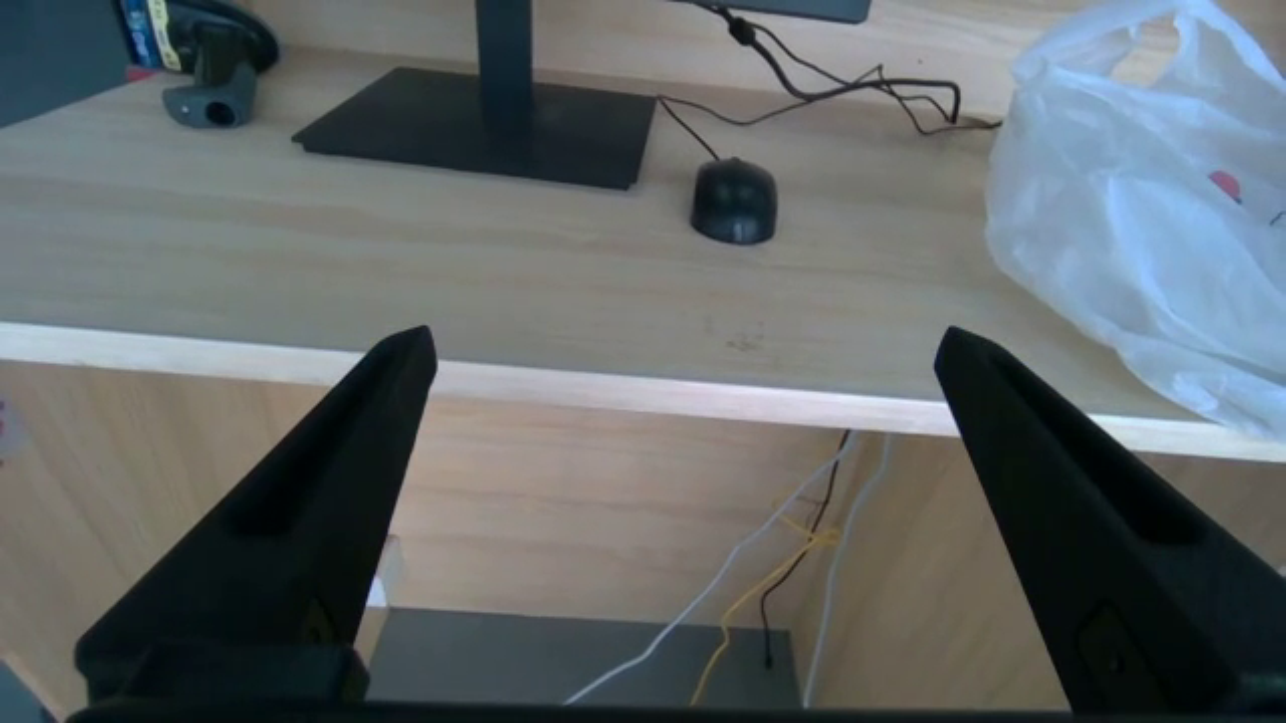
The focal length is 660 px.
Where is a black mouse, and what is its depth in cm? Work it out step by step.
Location: (734, 201)
Opposite edges: (694, 201), (776, 201)
Span in pixels = 776 - 694 = 82 px
True span ≈ 5.0 cm
Distance = focal length × true span / span in pixels = 660 × 5.0 / 82 = 40.2 cm
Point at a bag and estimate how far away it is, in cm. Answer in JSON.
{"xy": [1136, 187], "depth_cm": 29.5}
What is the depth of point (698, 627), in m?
1.181
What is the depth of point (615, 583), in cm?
114.4
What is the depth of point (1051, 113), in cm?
36.9
